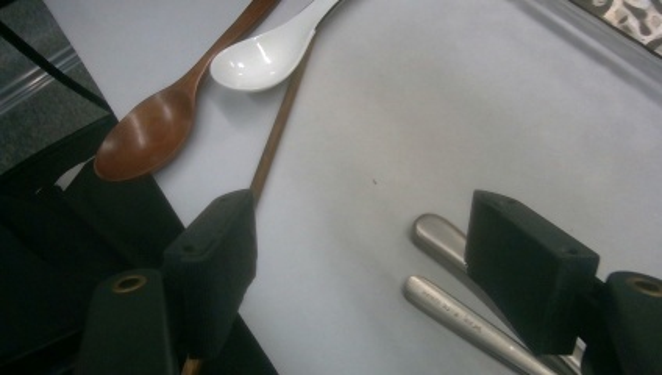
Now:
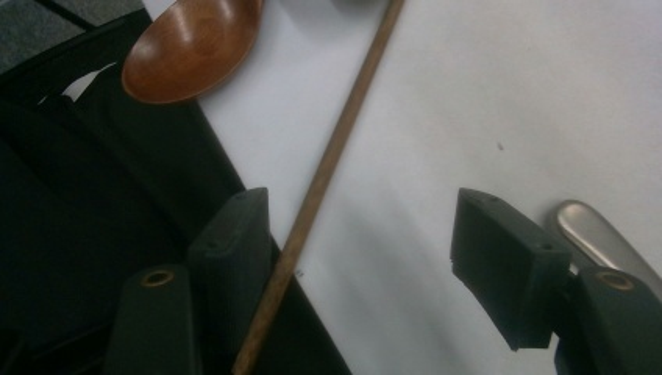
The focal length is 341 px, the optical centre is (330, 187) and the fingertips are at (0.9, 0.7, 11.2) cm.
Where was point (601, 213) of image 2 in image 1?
[451, 220]
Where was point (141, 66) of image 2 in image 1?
[108, 155]
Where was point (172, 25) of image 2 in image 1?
[131, 124]
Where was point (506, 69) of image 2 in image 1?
[374, 126]
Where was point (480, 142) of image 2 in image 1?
[360, 180]
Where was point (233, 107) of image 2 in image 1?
[178, 177]
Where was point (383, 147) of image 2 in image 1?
[289, 192]
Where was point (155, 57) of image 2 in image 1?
[119, 147]
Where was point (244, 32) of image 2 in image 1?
[183, 123]
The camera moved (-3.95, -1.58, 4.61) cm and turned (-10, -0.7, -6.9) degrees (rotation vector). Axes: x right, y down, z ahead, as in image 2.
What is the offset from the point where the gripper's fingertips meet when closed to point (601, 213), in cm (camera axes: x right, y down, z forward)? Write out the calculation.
Match in image 1: (451, 220)
Lens distortion: small
Corrected for the turn = (451, 220) rotated by (10, 0.7, 6.9) degrees = (454, 175)
Disparity in x = 454 - 601 = -147 px
Pixels from centre = 454 - 330 = 124 px
Depth = (focal length * move right - pixels from centre * move ahead) / disparity = (341 * (-3.95) - 124 * 4.61) / (-147) = (-1346.95 - 571.64) / (-147) = -1918.59 / (-147) = 13.1 cm
Right of the camera ~ 10.6 cm
Down from the camera ~ 1.0 cm
From the fingertips = (right, down, depth) - fingertips = (10.6, 1.0, 13.1) - (0.9, 0.7, 11.2) = (9.7, 0.3, 1.9) cm
Would closing now pinch that exact spot? no
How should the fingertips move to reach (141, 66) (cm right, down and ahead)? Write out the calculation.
Match in image 1: (108, 155)
Lens distortion: small, but the parallax is too slight for a reliable depth
Depth by eye ~ 13.0 cm
Right of the camera = (x - centre x) * depth / focal length = (141 - 330) * 13.0 / 341 = -7.2 cm
Down from the camera = (y - centre y) * depth / focal length = (66 - 187) * 13.0 / 341 = -4.6 cm
From the fingertips = (right, down, depth) - fingertips = (-7.2, -4.6, 13.0) - (0.9, 0.7, 11.2) = (-8.1, -5.3, 1.8) cm
Would closing now pinch that exact spot? no
